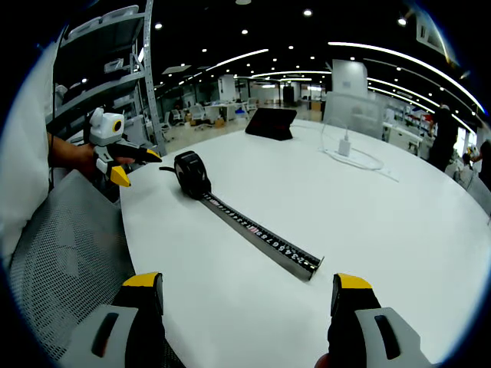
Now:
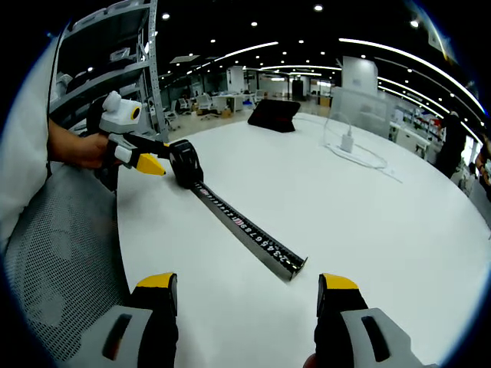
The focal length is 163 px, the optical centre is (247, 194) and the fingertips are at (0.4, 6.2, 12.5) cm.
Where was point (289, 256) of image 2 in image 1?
[306, 258]
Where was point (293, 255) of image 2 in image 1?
[310, 256]
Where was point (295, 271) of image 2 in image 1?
[314, 271]
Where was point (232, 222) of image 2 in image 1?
[247, 230]
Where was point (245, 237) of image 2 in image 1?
[262, 243]
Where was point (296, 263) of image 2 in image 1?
[313, 263]
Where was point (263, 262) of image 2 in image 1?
[281, 265]
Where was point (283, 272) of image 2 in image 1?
[302, 273]
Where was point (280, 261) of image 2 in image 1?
[298, 262]
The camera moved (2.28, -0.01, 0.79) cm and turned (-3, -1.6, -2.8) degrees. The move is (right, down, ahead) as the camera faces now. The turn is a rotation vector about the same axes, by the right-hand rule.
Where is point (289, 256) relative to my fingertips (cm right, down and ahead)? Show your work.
In image 1: (306, 258)
Lens distortion: too large to triangulate
Depth ≈ 16.1 cm
Right of the camera ≈ 4.5 cm
Down from the camera ≈ 6.6 cm
From the fingertips = (right, down, depth) − fingertips = (4.5, 6.6, 16.1) − (0.4, 6.2, 12.5) = (4.1, 0.4, 3.6) cm
Is that point where the fingertips would close? no
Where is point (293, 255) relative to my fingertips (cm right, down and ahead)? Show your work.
In image 1: (310, 256)
Lens distortion: too large to triangulate
Depth ≈ 16.1 cm
Right of the camera ≈ 4.9 cm
Down from the camera ≈ 6.5 cm
From the fingertips = (right, down, depth) − fingertips = (4.9, 6.5, 16.1) − (0.4, 6.2, 12.5) = (4.5, 0.3, 3.6) cm
Is that point where the fingertips would close? no
